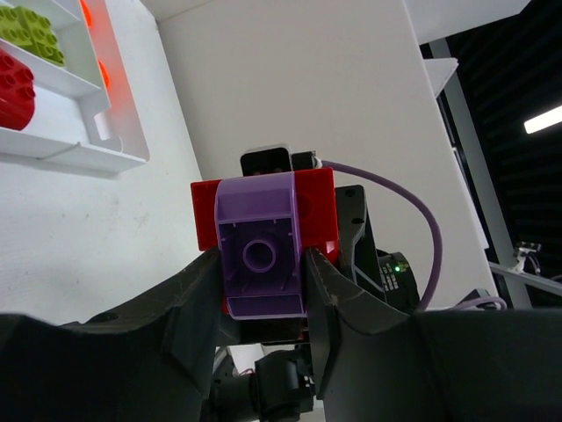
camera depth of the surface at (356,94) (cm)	75.6
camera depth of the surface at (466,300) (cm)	42.7
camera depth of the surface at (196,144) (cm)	79.5
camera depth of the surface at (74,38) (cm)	38.0
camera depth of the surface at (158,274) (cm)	45.7
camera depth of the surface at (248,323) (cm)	22.3
